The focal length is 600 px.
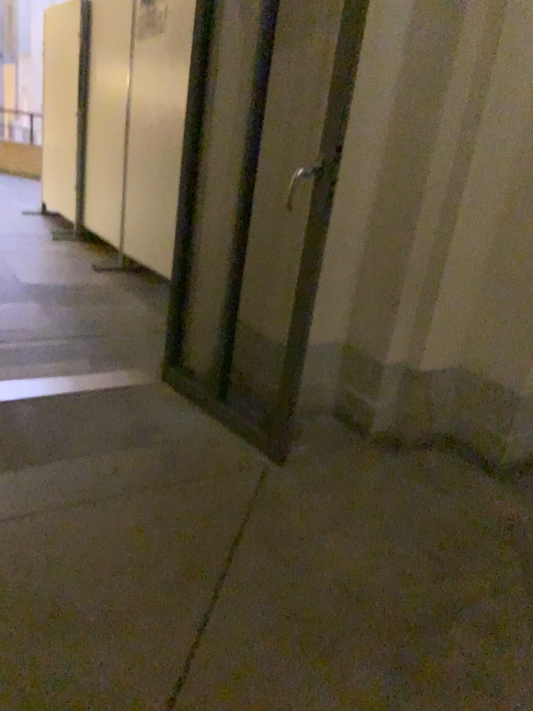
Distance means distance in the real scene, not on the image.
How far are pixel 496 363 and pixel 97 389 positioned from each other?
1630 mm

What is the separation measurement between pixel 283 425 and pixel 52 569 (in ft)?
3.00

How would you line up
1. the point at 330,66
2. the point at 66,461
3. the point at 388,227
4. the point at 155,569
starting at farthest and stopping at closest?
1. the point at 388,227
2. the point at 66,461
3. the point at 330,66
4. the point at 155,569

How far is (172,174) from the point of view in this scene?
12.5 ft

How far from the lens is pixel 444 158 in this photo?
6.86ft

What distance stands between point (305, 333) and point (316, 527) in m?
0.64

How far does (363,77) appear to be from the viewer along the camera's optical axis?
85.4 inches

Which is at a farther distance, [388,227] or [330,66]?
[388,227]

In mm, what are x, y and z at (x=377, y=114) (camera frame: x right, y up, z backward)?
(416, 868, -2215)

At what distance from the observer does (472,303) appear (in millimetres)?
2326

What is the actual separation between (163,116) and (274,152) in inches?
70.3

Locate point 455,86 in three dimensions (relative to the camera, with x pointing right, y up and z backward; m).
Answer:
(0.65, 0.89, -2.03)

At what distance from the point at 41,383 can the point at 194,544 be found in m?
1.19

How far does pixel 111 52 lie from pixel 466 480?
13.3 feet

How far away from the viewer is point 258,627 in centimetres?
142

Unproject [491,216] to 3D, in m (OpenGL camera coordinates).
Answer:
(0.84, 0.49, -2.22)

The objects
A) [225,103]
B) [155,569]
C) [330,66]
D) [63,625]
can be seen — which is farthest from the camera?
[225,103]

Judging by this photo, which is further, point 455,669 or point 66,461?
point 66,461

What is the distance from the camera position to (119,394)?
251cm

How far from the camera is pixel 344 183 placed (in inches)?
91.1

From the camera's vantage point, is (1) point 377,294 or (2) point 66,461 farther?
(1) point 377,294

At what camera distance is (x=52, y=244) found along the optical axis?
498cm

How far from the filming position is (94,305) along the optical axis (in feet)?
11.8
